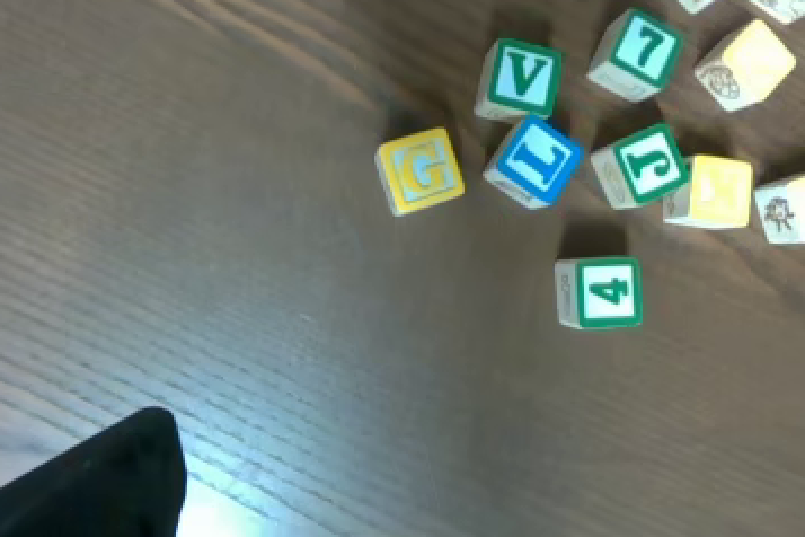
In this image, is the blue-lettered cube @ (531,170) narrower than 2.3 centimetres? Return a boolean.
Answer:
false
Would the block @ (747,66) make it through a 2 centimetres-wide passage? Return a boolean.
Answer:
false
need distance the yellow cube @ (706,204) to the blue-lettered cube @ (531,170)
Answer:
8.5 centimetres
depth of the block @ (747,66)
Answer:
34.8 centimetres
